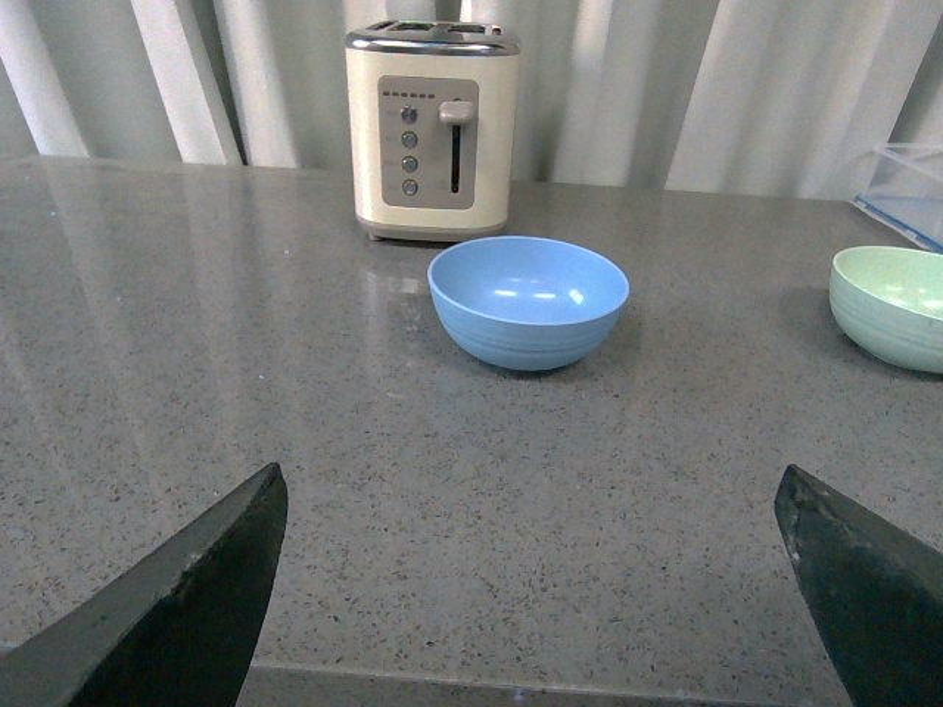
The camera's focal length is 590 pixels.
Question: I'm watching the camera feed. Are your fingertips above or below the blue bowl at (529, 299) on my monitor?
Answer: below

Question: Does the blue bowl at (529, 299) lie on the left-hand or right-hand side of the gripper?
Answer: right

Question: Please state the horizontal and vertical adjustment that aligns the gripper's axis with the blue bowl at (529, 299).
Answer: 3.9 cm to the right and 12.2 cm down

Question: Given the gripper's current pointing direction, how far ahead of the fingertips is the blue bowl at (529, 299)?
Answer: 35.3 cm

